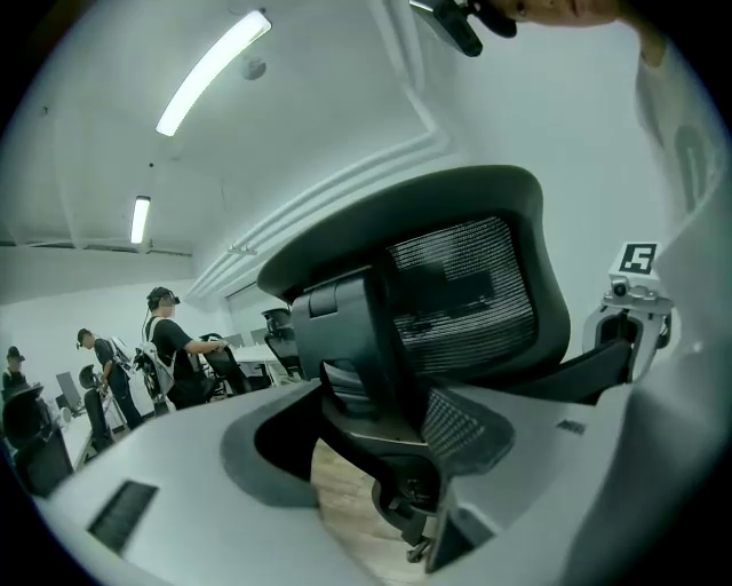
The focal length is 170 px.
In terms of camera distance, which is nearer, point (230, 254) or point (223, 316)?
point (230, 254)

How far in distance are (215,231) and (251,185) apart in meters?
1.14

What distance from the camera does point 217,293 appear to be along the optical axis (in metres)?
2.78

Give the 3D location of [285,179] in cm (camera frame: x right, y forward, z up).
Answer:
(-99.2, 180.7, 143.0)

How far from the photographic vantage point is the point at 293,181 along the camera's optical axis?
5.857 ft

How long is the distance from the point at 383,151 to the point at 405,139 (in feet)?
2.32

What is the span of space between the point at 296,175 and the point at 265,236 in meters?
0.84

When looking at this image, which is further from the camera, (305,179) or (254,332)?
(254,332)

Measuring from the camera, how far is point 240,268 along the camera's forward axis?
88.48 inches

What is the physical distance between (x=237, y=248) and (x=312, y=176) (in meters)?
1.20

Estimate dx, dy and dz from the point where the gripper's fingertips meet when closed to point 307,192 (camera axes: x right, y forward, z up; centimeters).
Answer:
(-47.1, 111.5, 86.0)

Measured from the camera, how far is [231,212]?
2.15 m

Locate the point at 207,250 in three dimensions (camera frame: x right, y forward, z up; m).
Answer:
(-2.930, 2.504, 0.817)

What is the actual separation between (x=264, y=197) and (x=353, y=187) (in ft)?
4.81

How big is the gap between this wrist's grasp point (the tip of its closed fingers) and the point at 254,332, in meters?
2.76

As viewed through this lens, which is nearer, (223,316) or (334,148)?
(334,148)

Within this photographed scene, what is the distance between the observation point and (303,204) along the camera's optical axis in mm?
1318

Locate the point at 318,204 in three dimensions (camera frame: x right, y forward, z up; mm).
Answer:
(-410, 1392, 788)

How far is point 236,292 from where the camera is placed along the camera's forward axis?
274.1 cm

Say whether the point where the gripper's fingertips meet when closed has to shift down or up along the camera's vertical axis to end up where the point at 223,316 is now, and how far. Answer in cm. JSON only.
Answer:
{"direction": "down", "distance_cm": 38.5}

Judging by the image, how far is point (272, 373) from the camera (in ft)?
4.96

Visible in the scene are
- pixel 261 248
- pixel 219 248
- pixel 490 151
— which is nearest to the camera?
pixel 490 151

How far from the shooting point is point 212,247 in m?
2.45

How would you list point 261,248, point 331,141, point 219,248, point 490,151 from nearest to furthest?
point 490,151, point 331,141, point 261,248, point 219,248

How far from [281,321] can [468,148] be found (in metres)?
2.11

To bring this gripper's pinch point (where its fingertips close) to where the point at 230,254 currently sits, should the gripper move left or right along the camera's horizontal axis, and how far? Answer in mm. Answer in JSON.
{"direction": "left", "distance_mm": 1613}

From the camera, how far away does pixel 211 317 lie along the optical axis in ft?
9.35
